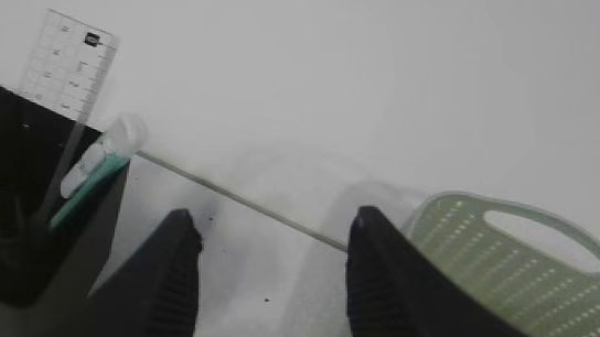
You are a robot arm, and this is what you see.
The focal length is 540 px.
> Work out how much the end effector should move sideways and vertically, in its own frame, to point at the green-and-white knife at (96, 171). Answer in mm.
left: 68 mm; down: 39 mm
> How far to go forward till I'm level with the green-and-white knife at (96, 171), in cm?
approx. 8.9 cm
